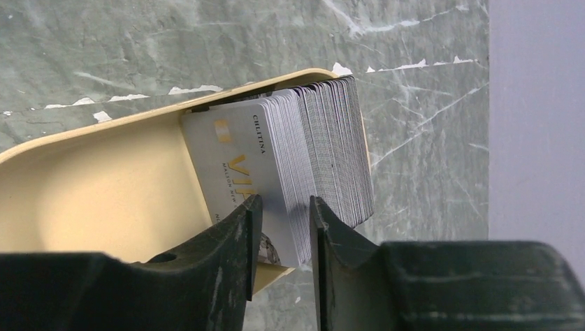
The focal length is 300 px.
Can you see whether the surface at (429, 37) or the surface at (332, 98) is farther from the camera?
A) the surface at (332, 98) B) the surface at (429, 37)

B

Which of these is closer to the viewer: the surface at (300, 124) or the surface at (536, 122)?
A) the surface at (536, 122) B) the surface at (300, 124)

B

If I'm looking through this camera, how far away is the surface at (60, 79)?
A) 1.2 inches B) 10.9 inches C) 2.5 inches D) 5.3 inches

D

